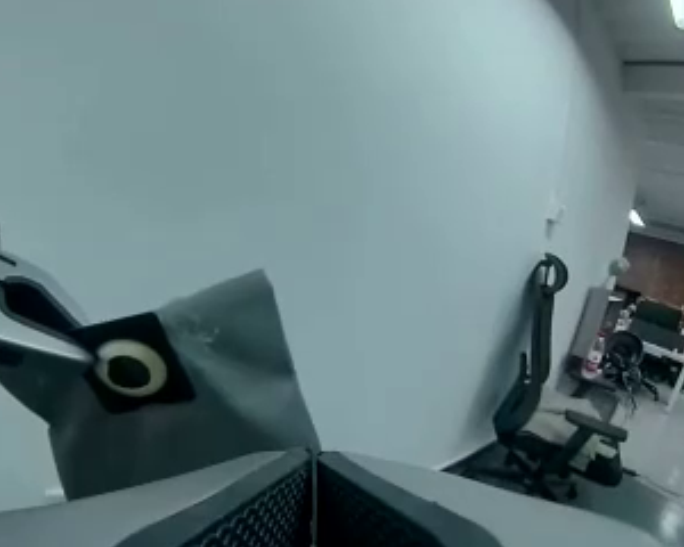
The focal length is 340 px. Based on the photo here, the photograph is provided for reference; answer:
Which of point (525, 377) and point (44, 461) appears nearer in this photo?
point (44, 461)

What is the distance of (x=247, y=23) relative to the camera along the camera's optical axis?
0.54 metres

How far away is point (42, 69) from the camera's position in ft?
1.21

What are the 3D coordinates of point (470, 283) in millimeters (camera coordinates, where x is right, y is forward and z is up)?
(440, 1149, -34)

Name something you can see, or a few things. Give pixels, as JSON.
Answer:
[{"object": "bag", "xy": [220, 377]}]

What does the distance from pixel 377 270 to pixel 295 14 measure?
1.987ft

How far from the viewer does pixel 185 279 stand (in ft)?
1.96

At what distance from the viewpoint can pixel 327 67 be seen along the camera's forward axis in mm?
653

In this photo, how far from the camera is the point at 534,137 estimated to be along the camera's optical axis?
1.19 meters

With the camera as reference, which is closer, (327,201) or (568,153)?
(327,201)

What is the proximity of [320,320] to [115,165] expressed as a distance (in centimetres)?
53.9

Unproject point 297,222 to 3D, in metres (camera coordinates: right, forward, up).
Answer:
(-0.092, 0.708, 0.107)

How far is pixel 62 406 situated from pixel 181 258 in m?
0.39

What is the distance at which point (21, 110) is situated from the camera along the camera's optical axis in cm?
36.9

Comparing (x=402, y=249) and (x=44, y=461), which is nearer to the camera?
(x=44, y=461)

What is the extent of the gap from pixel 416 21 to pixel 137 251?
0.83m

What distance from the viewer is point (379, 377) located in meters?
1.00

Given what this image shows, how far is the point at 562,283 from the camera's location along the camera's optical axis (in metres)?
1.39
